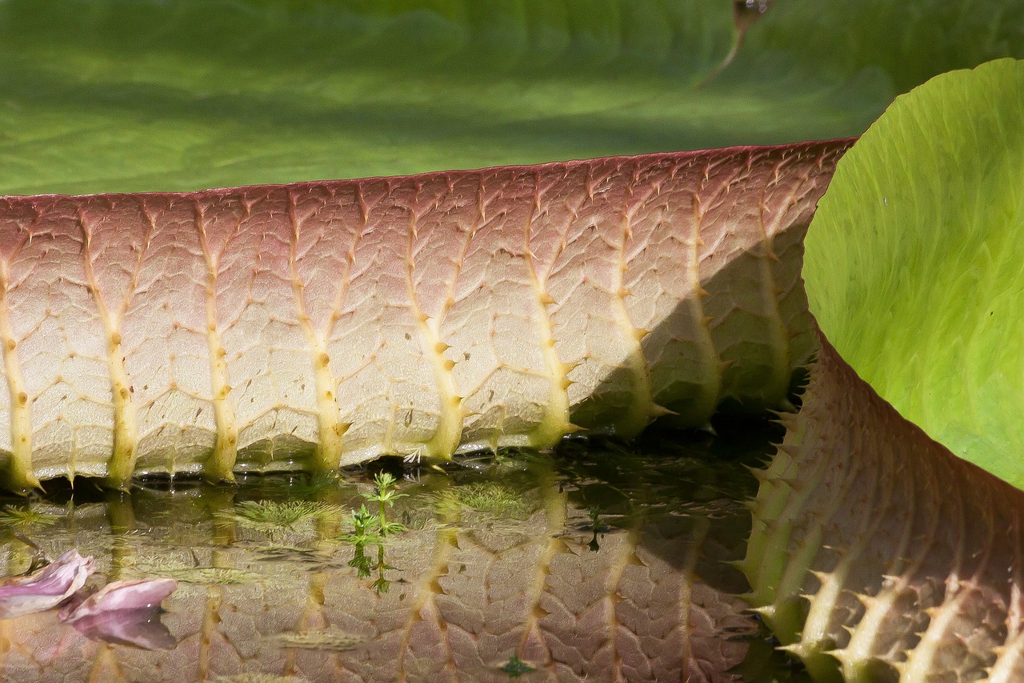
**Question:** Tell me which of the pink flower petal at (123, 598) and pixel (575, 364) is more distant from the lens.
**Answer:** Of the pink flower petal at (123, 598) and pixel (575, 364), the more remote from the camera is pixel (575, 364).

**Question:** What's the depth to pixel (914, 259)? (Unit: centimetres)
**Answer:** Pixel (914, 259) sits 60.8 cm from the camera.

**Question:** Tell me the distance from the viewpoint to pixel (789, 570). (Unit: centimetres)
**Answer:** Pixel (789, 570) appears at a camera distance of 59.6 cm.

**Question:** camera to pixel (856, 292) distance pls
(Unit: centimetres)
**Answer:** Measured from the camera, pixel (856, 292) is 60.9 cm away.

